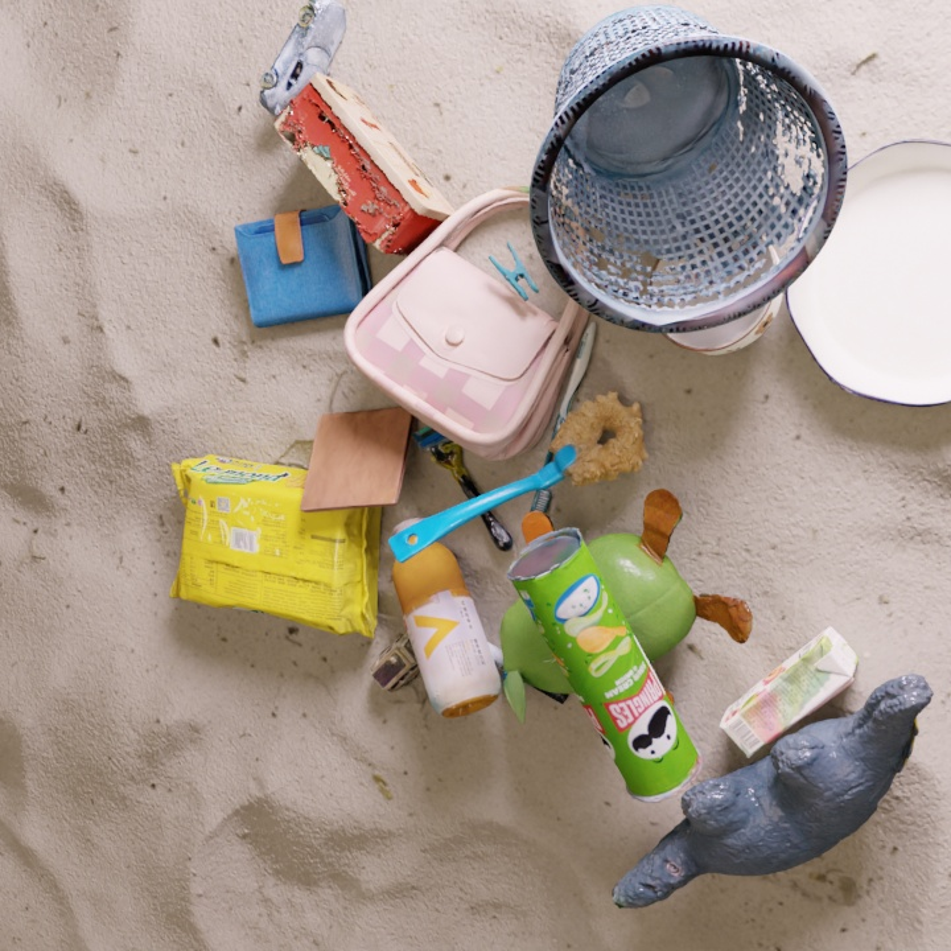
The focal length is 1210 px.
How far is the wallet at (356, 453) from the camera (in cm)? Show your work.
Opposite edges: (309, 459), (405, 459)
Actual size across the view ≈ 9.1 cm
Apparent size = 405 - 309 = 96 px
Distance from the camera = focal length · actual size / apparent size = 1210 · 9.1 / 96 = 114.7 cm
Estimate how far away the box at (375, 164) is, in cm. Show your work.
Opposite edges: (298, 92), (423, 239)
Actual size across the view ≈ 17.8 cm
Apparent size = √((423 - 298)² + (239 - 92)²) = 193 px
Distance from the camera = focal length · actual size / apparent size = 1210 · 17.8 / 193 = 111.6 cm
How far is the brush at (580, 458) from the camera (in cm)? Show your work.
Opposite edges: (388, 541), (644, 439)
Actual size across the view ≈ 24.2 cm
Apparent size = √((644 - 388)² + (541 - 439)²) = 276 px
Distance from the camera = focal length · actual size / apparent size = 1210 · 24.2 / 276 = 106.1 cm
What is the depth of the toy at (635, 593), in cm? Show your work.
Opposite edges: (503, 692), (749, 608)
Actual size across the view ≈ 23.1 cm
Apparent size = √((749 - 503)² + (692 - 608)²) = 260 px
Distance from the camera = focal length · actual size / apparent size = 1210 · 23.1 / 260 = 107.5 cm
